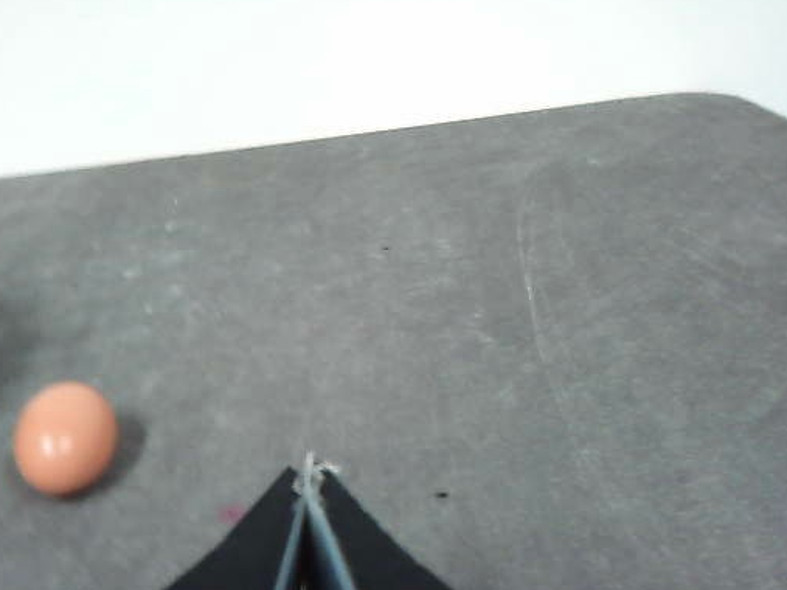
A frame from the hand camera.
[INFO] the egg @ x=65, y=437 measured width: 4.5 centimeters
